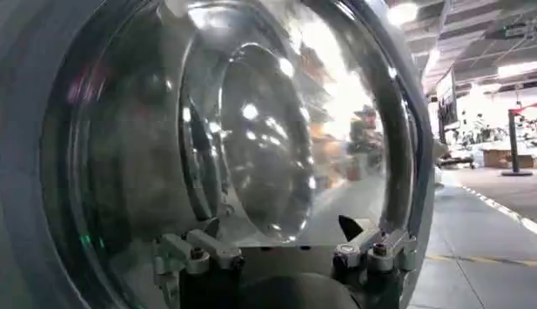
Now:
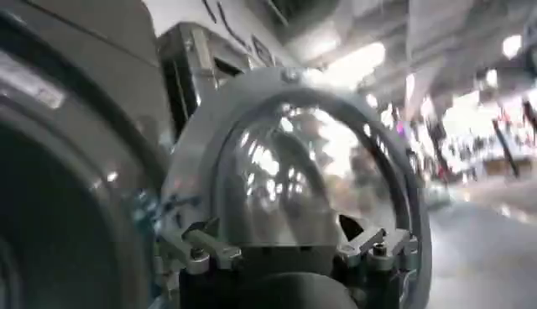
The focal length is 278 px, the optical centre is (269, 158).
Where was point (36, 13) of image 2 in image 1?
out of view
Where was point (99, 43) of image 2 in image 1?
out of view
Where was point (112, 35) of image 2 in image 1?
out of view
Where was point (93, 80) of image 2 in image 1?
out of view
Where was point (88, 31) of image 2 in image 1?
out of view
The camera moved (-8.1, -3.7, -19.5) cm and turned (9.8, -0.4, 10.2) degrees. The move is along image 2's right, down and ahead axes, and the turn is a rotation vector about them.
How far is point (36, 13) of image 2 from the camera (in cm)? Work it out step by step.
Match in image 1: out of view, so can't triangulate
Depth ≈ 31.8 cm
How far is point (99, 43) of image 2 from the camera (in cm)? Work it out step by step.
Match in image 1: out of view, so can't triangulate
Depth ≈ 38.5 cm
